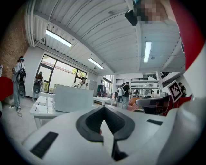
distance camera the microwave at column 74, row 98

About 38 centimeters

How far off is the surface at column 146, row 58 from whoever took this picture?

About 157 centimeters

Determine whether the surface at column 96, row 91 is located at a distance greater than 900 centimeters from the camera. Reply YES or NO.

NO

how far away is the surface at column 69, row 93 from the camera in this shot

About 37 centimeters

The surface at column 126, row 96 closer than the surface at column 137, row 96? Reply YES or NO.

YES

